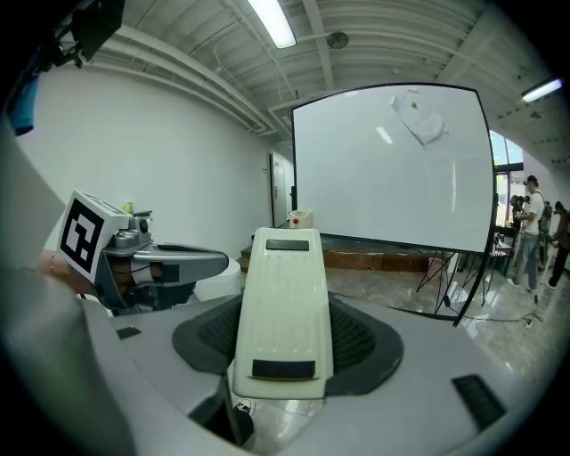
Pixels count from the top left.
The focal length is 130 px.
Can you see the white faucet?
no
Tell me the distance from the viewpoint to the cream eraser. Measure in millimetres. Digits only.
79
Give a pixel on a whiteboard, and its distance along the optical axis in millimetres.
(391, 168), 547 millimetres
